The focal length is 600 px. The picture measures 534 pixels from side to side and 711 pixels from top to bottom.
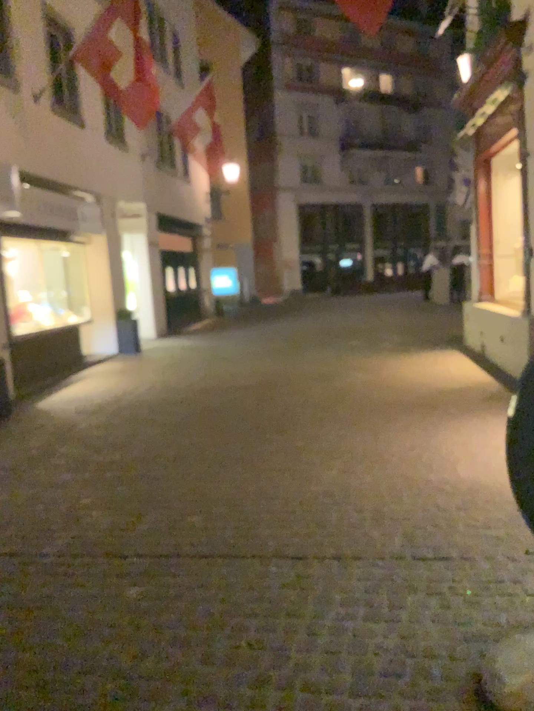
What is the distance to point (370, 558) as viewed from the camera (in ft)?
9.88

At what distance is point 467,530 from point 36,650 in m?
2.15

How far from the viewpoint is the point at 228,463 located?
4754 mm

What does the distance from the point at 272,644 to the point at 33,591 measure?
4.59ft

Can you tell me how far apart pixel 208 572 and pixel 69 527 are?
124cm

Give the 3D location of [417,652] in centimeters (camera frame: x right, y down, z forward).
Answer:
(57, 115, 227)

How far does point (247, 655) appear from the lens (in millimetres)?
2379

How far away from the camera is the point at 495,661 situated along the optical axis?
6.95 feet

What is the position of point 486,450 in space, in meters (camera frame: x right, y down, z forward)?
(1.55, 0.72, 4.25)

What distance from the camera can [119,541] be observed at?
11.7 ft

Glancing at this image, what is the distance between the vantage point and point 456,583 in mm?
2682

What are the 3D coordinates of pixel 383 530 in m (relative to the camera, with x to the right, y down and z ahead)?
(0.64, 1.00, 3.29)

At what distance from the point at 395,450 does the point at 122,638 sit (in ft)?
8.39

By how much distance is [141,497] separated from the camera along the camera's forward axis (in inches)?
167

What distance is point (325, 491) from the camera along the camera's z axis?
3.95m

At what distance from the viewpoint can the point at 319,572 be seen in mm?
2930
